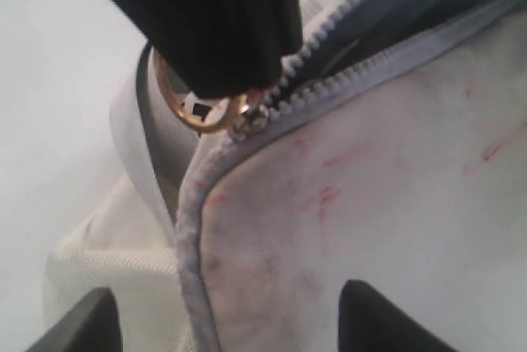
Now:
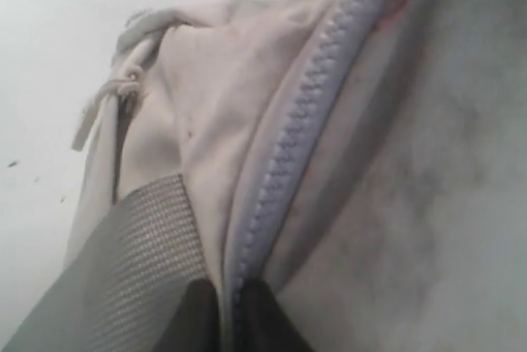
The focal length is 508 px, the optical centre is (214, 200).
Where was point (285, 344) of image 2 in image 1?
on the gripper
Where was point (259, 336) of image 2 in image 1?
on the gripper
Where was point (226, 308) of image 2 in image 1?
on the gripper
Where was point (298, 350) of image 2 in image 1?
on the gripper
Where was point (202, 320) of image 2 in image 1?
on the gripper
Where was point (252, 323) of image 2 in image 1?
on the gripper
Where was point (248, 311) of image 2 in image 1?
on the gripper
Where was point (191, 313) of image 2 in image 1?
on the gripper
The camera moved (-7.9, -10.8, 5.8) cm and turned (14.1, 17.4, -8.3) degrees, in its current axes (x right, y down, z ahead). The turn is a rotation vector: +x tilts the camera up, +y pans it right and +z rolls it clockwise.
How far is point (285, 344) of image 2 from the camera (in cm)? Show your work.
Match in image 1: it moves with the camera, so can't triangulate
Estimated depth ≈ 8.9 cm
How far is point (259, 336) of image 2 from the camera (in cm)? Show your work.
Match in image 1: it moves with the camera, so can't triangulate
Estimated depth ≈ 9.1 cm
